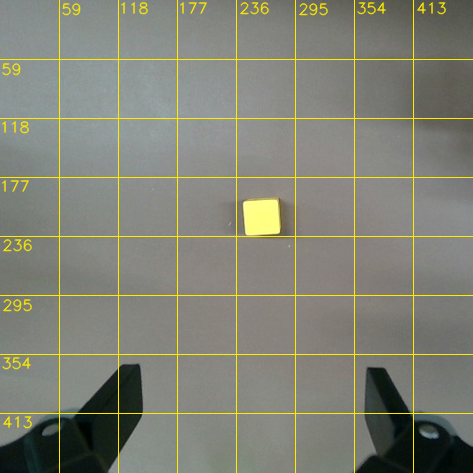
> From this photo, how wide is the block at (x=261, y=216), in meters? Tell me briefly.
Around 0.053 meters, I'd say.
